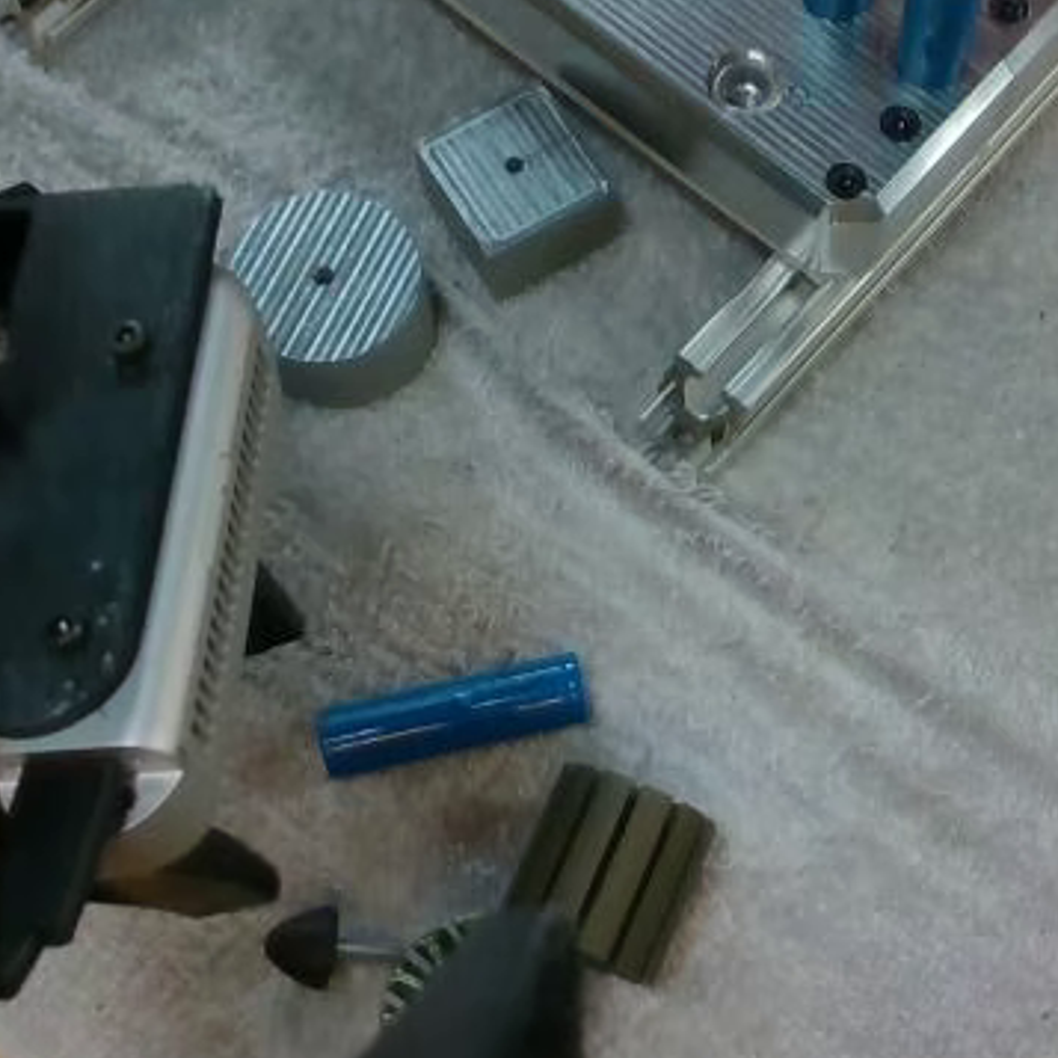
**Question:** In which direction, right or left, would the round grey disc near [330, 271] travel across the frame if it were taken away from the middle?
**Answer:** left

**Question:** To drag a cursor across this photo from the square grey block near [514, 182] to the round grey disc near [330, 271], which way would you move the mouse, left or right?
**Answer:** left

